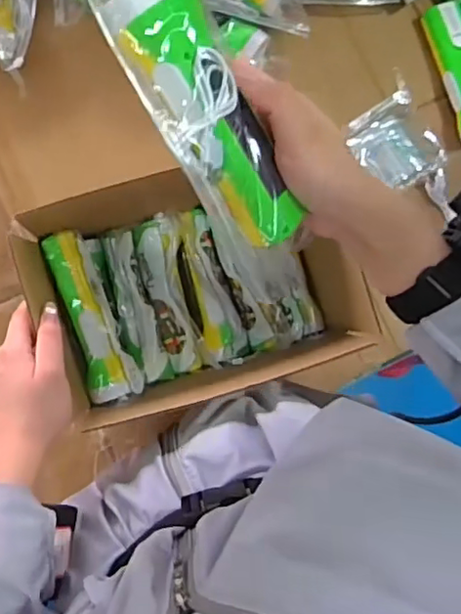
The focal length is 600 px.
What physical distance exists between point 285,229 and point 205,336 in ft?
0.986

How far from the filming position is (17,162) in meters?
0.690

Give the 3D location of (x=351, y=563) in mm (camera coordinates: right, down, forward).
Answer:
(52, 114, 271)

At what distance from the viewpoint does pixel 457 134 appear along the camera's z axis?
73.4 centimetres

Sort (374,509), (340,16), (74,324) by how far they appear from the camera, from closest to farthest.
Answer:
1. (374,509)
2. (74,324)
3. (340,16)

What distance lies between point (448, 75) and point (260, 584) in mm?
643

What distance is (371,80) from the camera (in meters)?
0.740

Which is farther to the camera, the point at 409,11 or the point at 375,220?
the point at 409,11

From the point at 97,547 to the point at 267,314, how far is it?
11.52 inches

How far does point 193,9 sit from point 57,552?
1.304 ft

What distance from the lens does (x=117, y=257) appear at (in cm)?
61.0

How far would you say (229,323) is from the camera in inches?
25.07

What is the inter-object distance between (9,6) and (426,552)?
0.675 metres

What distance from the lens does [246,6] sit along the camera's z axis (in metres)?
0.682

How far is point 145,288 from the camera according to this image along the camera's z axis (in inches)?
25.01

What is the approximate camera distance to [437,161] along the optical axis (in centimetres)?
73.6

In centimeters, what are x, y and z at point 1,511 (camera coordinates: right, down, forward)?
(-16.4, 14.6, 41.4)

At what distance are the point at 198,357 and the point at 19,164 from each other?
1.034ft

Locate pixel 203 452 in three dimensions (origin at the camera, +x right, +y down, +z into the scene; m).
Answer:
(-0.023, 0.116, 0.479)

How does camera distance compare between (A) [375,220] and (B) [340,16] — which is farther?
(B) [340,16]

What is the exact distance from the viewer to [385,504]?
297mm

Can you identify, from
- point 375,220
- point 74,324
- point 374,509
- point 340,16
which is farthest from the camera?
point 340,16
